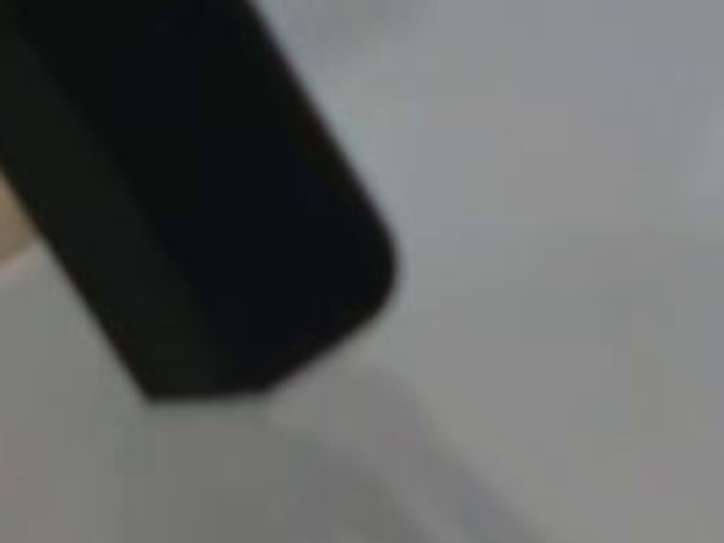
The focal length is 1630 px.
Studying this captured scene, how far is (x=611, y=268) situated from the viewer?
0.26 m

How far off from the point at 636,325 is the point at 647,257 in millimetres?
12

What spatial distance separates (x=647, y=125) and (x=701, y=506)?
0.219 ft

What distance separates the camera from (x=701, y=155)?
274 millimetres

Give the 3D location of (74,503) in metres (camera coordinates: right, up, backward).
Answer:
(-0.042, -0.034, -0.233)

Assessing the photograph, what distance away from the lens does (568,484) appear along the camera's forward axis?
0.801 ft

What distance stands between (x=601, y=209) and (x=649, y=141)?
1.6cm

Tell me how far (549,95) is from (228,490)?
89mm

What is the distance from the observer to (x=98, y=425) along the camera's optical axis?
238 millimetres

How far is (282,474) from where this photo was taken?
0.24 m

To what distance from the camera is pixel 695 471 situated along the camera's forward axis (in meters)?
0.25

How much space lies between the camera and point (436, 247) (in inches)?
10.25

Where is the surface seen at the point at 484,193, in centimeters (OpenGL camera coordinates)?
(2.0, 1.3, -26.6)

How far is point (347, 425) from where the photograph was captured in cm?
24.4

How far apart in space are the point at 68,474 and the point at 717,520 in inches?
3.79

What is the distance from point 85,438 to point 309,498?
0.111 ft

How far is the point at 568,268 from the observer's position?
10.29 inches

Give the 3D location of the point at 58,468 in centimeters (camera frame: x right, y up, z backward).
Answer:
(-4.4, -2.9, -23.5)
